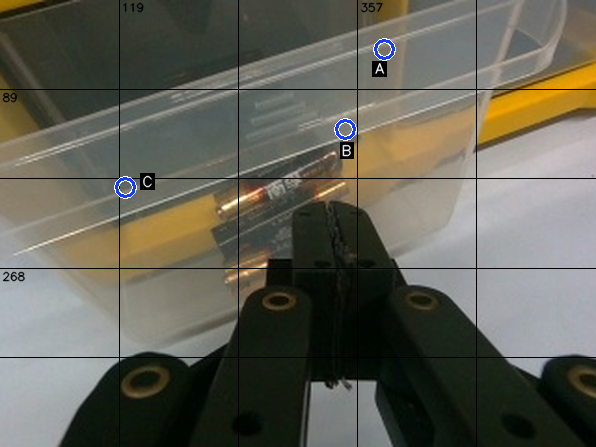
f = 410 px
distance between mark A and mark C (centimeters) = 6.4
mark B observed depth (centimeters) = 9.9
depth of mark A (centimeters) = 8.8
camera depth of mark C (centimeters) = 8.8
